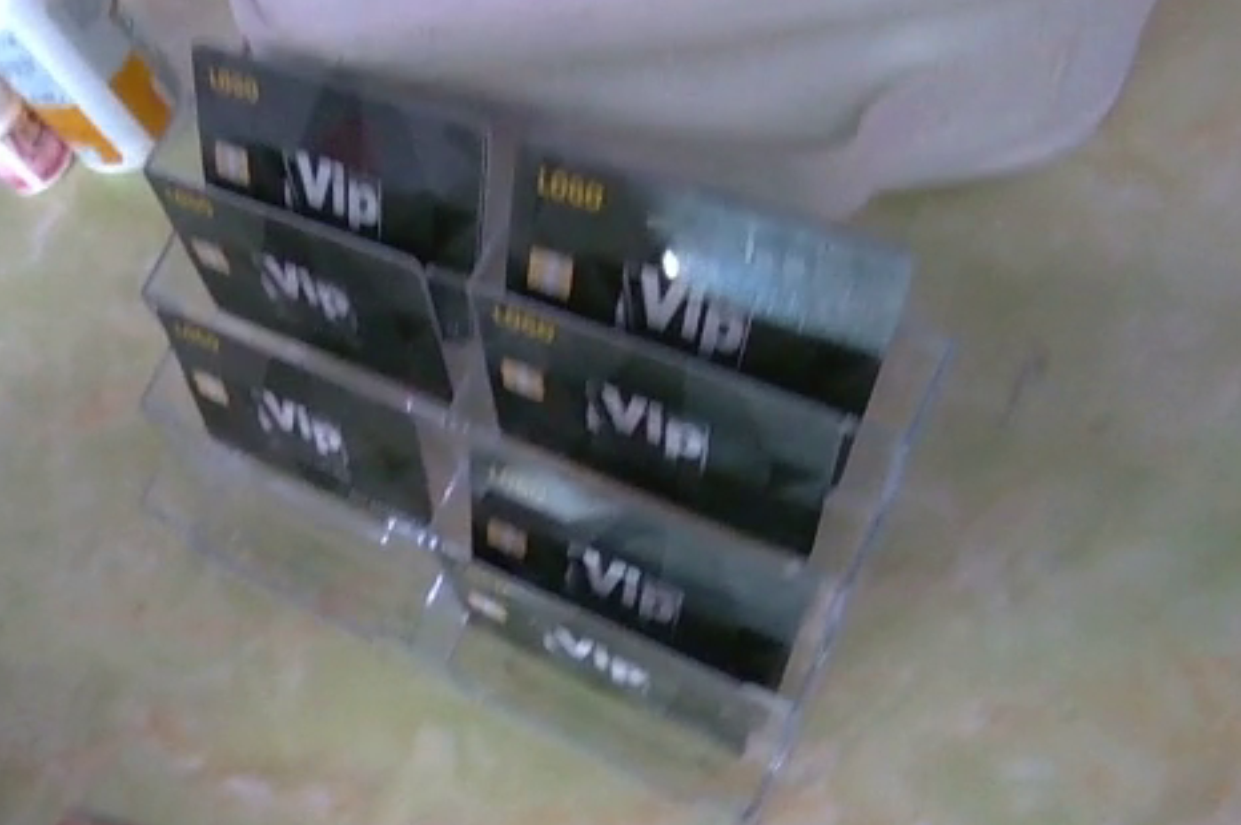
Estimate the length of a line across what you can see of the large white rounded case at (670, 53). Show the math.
Real size: about 22.1 cm
Endpoints: (307, 53), (1135, 53)
Size in pixels = 1135 - 307 = 828 px
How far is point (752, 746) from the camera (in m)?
0.279
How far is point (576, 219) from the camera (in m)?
0.226
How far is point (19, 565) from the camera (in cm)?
35.1
